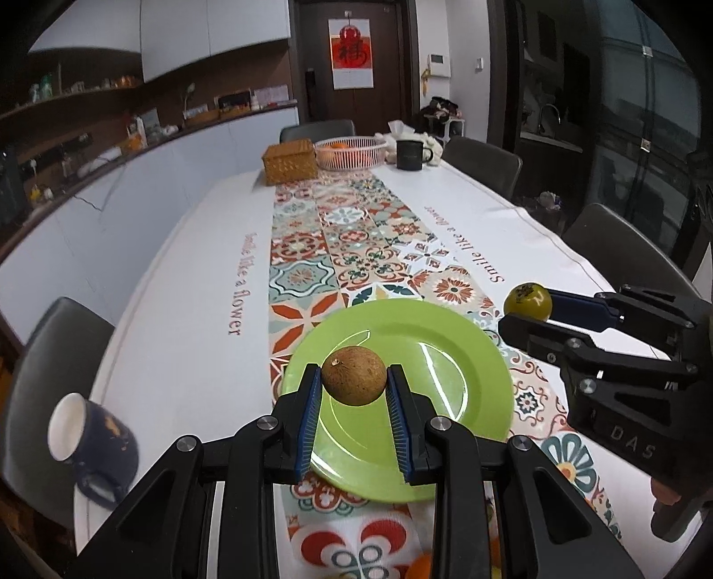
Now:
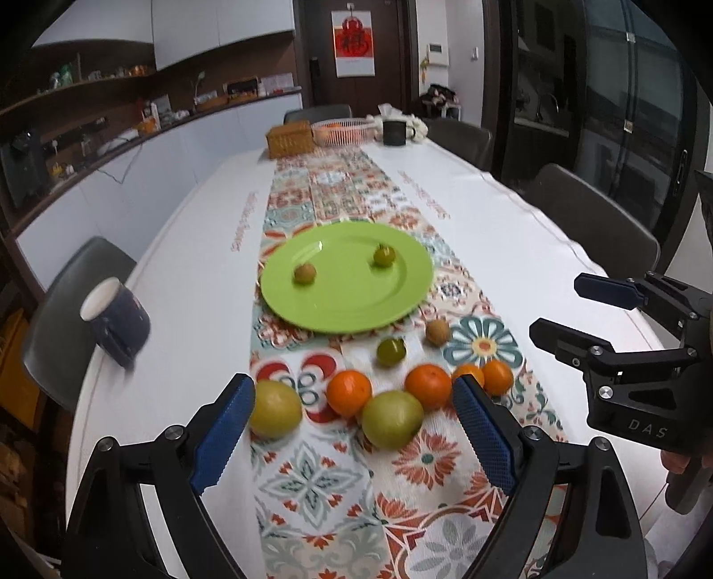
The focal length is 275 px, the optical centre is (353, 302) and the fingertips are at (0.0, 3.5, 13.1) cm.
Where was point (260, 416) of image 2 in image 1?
out of view
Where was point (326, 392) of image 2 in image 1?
[403, 570]
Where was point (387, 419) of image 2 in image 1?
out of view
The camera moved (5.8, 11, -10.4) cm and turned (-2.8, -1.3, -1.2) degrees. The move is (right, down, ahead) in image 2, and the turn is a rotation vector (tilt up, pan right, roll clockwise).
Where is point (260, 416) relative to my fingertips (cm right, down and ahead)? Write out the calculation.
Match in image 1: out of view, so can't triangulate
Depth ≈ 18.9 cm
Right of the camera ≈ -7.1 cm
Down from the camera ≈ 8.7 cm
From the fingertips = (right, down, depth) - fingertips = (-7.1, 8.7, 18.9) - (0.0, 3.5, 13.1) = (-7.1, 5.2, 5.8) cm
Between the fingers? no
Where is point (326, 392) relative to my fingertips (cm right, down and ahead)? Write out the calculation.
Match in image 1: (403, 570)
Lens distortion: too large to triangulate
Depth ≈ 21.7 cm
Right of the camera ≈ -2.2 cm
Down from the camera ≈ 7.4 cm
From the fingertips = (right, down, depth) - fingertips = (-2.2, 7.4, 21.7) - (0.0, 3.5, 13.1) = (-2.2, 3.9, 8.6) cm
Between the fingers? no
